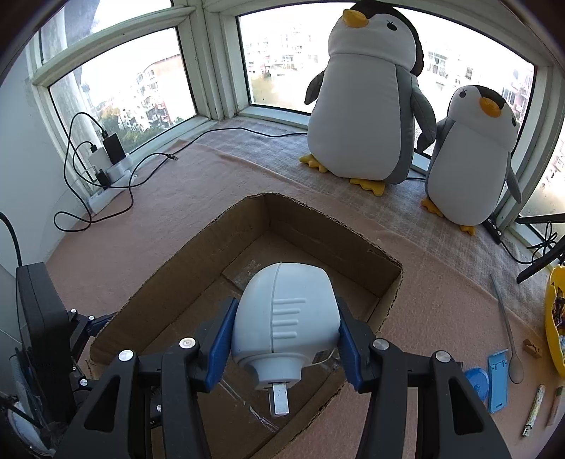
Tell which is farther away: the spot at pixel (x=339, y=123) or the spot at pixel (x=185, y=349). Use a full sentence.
Of the two, the spot at pixel (x=339, y=123) and the spot at pixel (x=185, y=349), the farther is the spot at pixel (x=339, y=123).
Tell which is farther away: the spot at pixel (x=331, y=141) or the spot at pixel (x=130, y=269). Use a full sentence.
Of the two, the spot at pixel (x=331, y=141) and the spot at pixel (x=130, y=269), the farther is the spot at pixel (x=331, y=141).
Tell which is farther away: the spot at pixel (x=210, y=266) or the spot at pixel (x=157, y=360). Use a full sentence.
Of the two, the spot at pixel (x=210, y=266) and the spot at pixel (x=157, y=360), the farther is the spot at pixel (x=210, y=266).
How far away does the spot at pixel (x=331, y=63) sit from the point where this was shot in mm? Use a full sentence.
By my estimate, the spot at pixel (x=331, y=63) is 224 mm from the camera.
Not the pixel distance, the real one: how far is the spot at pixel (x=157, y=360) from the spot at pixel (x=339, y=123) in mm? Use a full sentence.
The spot at pixel (x=157, y=360) and the spot at pixel (x=339, y=123) are 326 mm apart.
